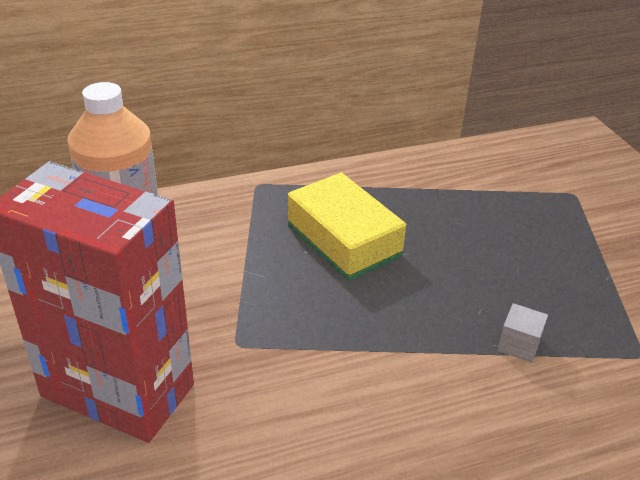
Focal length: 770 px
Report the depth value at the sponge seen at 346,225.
25.8 inches or so.
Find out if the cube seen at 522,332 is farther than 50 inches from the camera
No.
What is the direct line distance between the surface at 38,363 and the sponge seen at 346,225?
I'd say 10.5 inches.
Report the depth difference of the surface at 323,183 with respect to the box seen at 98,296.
That's about 10.0 inches.
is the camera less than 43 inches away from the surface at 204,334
Yes.
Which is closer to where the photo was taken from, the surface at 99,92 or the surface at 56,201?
The surface at 56,201 sits closer.
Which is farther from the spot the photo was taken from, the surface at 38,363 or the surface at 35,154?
My answer is the surface at 35,154.
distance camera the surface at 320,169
Its depth is about 31.1 inches.
